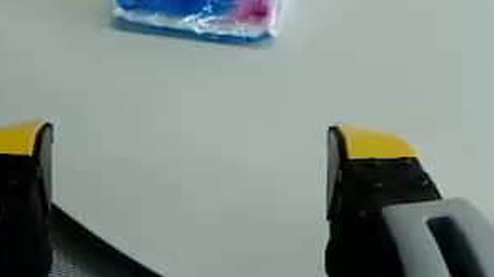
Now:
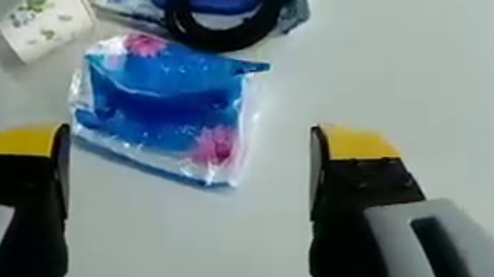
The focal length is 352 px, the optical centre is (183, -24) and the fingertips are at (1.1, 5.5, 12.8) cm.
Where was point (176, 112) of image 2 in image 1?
out of view
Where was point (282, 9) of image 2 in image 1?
out of view
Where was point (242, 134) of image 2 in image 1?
out of view
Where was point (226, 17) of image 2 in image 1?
out of view
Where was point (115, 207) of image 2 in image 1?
[154, 72]
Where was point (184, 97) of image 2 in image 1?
out of view
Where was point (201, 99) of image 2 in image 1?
out of view
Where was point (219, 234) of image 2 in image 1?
[261, 83]
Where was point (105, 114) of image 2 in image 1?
out of view
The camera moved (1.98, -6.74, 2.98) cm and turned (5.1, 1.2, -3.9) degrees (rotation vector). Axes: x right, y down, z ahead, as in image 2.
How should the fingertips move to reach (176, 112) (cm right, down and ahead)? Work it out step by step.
Same point in image 1: out of view, so can't triangulate
Depth ≈ 23.2 cm
Right of the camera ≈ -0.5 cm
Down from the camera ≈ 9.5 cm
From the fingertips = (right, down, depth) - fingertips = (-0.5, 9.5, 23.2) - (1.1, 5.5, 12.8) = (-1.6, 4.0, 10.4) cm
Between the fingers? no
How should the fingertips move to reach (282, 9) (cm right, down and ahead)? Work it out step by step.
Same point in image 1: out of view, so can't triangulate
Depth ≈ 30.8 cm
Right of the camera ≈ 8.9 cm
Down from the camera ≈ 2.9 cm
From the fingertips = (right, down, depth) - fingertips = (8.9, 2.9, 30.8) - (1.1, 5.5, 12.8) = (7.8, -2.6, 18.0) cm
Between the fingers? no
